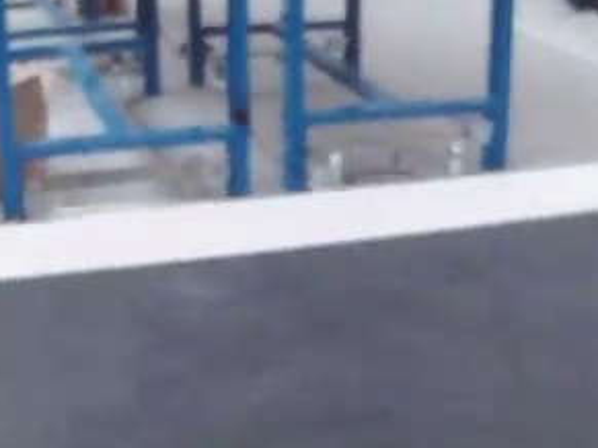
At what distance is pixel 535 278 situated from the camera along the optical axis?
984mm

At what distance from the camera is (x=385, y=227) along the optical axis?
110.0 centimetres

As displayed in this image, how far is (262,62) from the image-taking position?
15.618 feet

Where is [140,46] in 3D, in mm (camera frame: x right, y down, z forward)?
(-650, -732, 4614)

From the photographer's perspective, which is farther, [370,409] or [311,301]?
[311,301]

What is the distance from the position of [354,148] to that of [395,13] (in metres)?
2.44

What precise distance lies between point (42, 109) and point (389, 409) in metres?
2.86

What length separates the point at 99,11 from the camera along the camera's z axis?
5.27 m

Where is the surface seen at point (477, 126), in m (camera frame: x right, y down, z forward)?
(0.657, -0.357, 4.121)

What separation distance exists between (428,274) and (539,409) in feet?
0.80

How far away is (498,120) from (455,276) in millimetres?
2677

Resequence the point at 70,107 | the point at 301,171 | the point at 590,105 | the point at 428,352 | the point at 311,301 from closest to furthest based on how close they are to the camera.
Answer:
the point at 428,352, the point at 311,301, the point at 301,171, the point at 70,107, the point at 590,105

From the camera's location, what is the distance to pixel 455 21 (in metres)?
5.99

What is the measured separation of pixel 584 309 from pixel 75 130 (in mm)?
3045

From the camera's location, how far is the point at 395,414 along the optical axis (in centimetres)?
76.2

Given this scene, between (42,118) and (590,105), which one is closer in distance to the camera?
(42,118)

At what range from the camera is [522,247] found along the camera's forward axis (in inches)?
41.38

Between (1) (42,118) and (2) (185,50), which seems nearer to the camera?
(1) (42,118)

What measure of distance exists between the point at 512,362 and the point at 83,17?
477.1 centimetres

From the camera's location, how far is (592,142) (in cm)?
429.3

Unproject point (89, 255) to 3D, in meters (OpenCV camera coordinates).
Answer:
(-0.189, 0.029, 1.015)

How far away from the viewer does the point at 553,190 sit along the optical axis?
1210 millimetres

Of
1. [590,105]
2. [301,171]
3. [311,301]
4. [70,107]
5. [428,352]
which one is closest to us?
[428,352]
